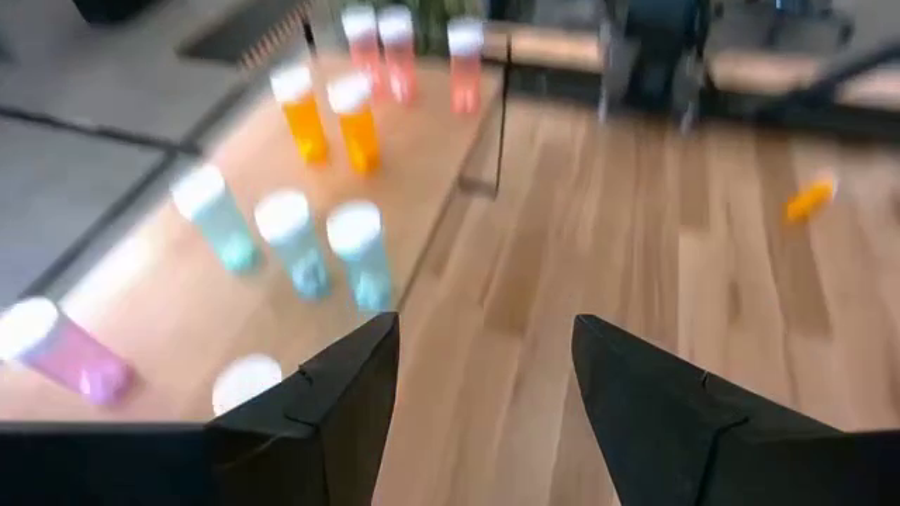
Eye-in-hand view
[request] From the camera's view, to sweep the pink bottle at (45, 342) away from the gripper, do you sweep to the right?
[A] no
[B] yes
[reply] A
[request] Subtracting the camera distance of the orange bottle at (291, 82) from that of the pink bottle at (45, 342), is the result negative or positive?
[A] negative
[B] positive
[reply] A
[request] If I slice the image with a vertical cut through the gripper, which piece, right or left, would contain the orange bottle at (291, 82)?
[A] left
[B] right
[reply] A
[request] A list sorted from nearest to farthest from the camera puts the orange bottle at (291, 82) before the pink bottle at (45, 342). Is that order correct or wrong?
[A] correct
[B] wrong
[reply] B
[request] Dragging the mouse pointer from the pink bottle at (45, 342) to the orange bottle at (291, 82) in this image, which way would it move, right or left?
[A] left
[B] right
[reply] B
